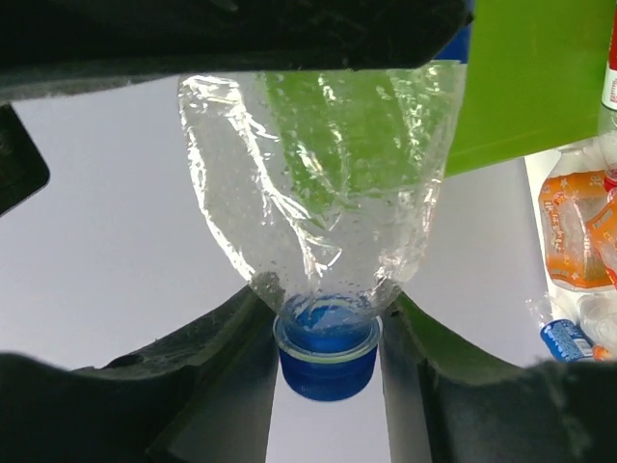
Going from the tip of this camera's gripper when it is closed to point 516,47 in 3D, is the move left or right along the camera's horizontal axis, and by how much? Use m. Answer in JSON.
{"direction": "right", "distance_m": 0.185}

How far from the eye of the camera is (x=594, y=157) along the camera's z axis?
493 mm

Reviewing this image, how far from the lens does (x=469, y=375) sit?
0.064 m

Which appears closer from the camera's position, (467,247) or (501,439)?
(501,439)

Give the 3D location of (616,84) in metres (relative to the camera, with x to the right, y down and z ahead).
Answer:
(0.281, -0.134, 0.356)

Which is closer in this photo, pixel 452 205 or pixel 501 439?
pixel 501 439

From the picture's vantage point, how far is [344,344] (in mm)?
104

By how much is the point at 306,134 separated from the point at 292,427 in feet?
2.696

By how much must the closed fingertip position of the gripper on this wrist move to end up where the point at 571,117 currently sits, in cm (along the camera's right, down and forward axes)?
(27.3, -14.1, 27.2)

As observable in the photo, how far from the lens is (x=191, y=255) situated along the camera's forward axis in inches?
27.35

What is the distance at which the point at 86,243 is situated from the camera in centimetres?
70.7

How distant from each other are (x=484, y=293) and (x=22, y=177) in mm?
746

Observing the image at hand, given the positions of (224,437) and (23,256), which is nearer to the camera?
(224,437)

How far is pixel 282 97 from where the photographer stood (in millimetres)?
80

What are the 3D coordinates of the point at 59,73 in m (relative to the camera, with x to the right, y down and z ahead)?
(-0.041, -0.026, 0.072)

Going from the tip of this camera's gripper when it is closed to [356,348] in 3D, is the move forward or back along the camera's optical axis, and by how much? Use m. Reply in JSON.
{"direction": "back", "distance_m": 0.044}

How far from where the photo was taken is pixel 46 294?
0.720m

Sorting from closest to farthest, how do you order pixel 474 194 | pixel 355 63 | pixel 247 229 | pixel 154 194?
1. pixel 355 63
2. pixel 247 229
3. pixel 154 194
4. pixel 474 194

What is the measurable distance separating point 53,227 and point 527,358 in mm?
864

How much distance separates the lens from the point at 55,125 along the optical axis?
27.40 inches

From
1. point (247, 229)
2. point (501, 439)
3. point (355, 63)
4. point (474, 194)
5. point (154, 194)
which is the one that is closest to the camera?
point (501, 439)

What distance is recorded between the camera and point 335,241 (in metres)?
0.091

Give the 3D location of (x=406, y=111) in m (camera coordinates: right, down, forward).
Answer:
(0.019, -0.024, 0.081)

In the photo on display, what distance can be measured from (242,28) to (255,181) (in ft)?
0.100

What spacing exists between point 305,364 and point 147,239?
0.648 metres

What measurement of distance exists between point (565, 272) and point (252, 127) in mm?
559

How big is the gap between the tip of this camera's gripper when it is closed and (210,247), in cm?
56.6
